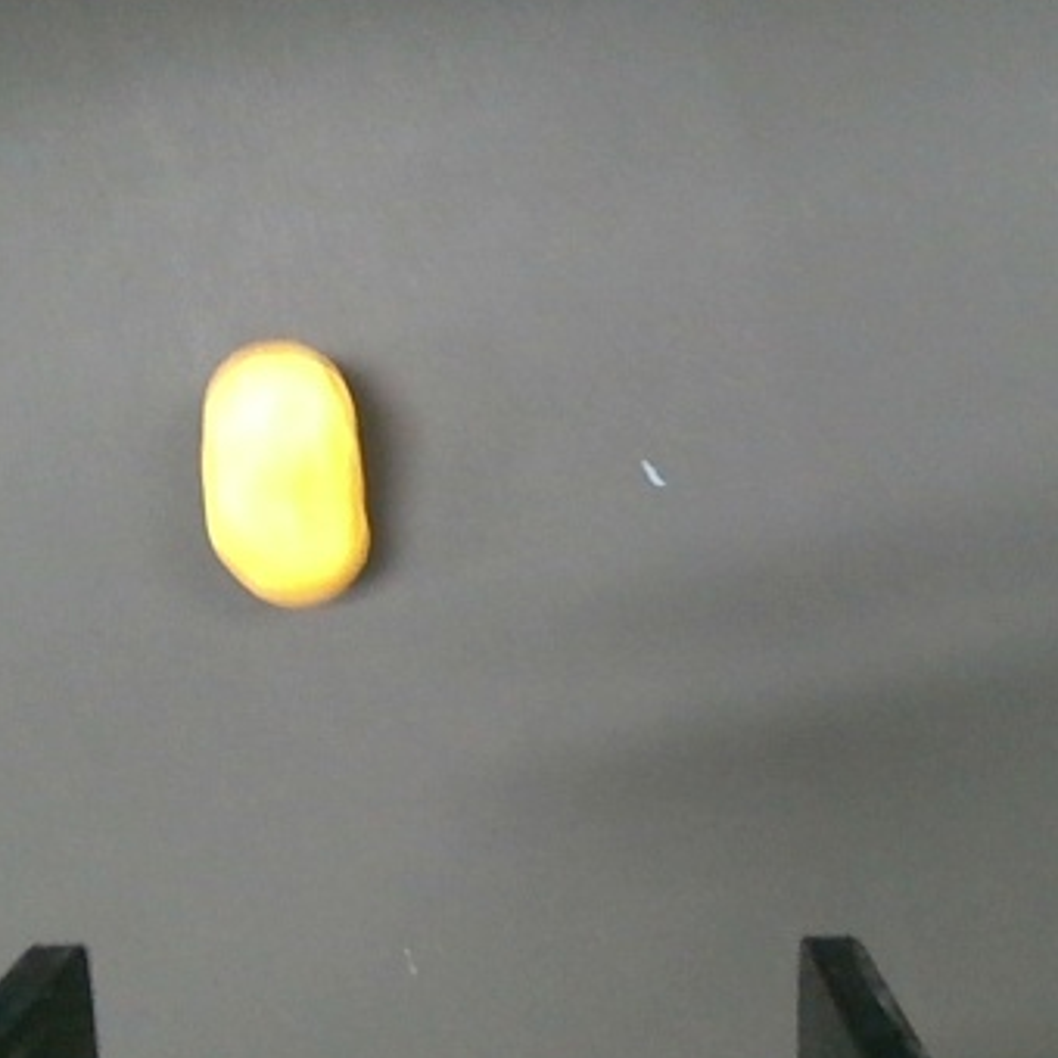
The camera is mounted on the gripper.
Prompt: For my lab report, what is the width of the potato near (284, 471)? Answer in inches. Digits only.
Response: 2.3

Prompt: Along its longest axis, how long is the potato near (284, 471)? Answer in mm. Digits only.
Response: 96

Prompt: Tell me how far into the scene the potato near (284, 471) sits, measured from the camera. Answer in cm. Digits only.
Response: 41.7

